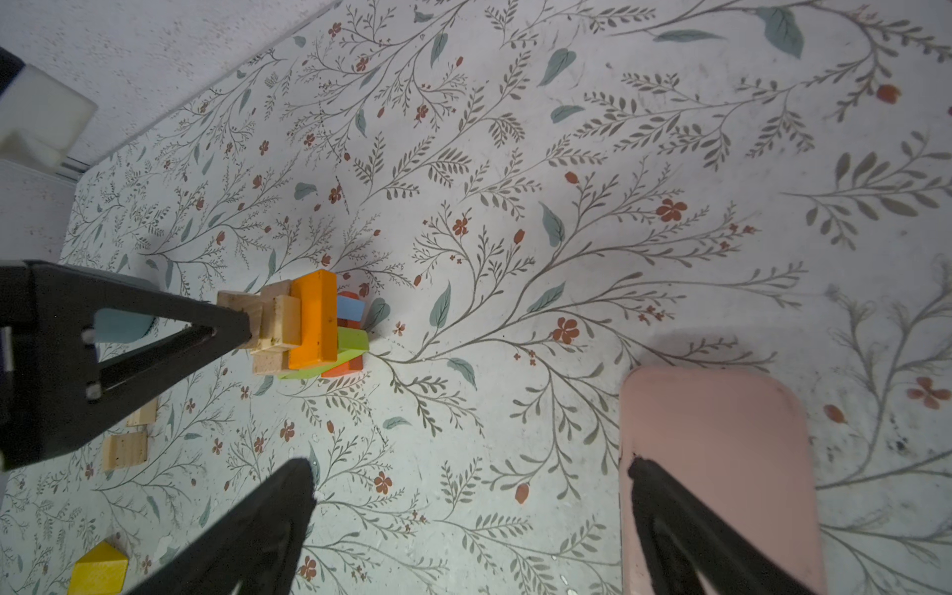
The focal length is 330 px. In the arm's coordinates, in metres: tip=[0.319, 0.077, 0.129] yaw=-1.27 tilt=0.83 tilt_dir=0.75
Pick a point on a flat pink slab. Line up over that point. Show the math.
Flat pink slab: pixel (715, 464)
Spot straight below the gripper: (554, 429)
Offset right in the image ≈ 0.074 m
Offset up in the image ≈ -0.006 m
Image right, in the arm's axes = (cos(yaw), sin(yaw)) = (cos(-1.27), sin(-1.27)) = (0.296, -0.955)
Image up, in the arm's axes = (-sin(yaw), cos(yaw)) = (0.955, 0.296)
Move = offset right × image right + offset up × image up = 0.074 × (0.296, -0.955) + (-0.006) × (0.955, 0.296) = (0.016, -0.072) m
Goal = tip + move = (0.319, 0.077) + (0.016, -0.072) = (0.335, 0.005) m
Length of the move = √(0.016² + (-0.072)²) = 0.074 m
Lined up before the move (within 0.02 m)? 0.074 ≥ 0.02, so no
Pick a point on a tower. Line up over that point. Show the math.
Tower: pixel (315, 325)
Spot straight below the gripper: (554, 429)
Offset right in the image ≈ -0.136 m
Offset up in the image ≈ 0.059 m
Image right, in the arm's axes = (cos(yaw), sin(yaw)) = (cos(-1.27), sin(-1.27)) = (0.296, -0.955)
Image up, in the arm's axes = (-sin(yaw), cos(yaw)) = (0.955, 0.296)
Move = offset right × image right + offset up × image up = -0.136 × (0.296, -0.955) + 0.059 × (0.955, 0.296) = (0.016, 0.147) m
Goal = tip + move = (0.319, 0.077) + (0.016, 0.147) = (0.335, 0.224) m
Length of the move = √(0.016² + 0.147²) = 0.148 m
Lined up before the move (within 0.02 m)? 0.148 ≥ 0.02, so no
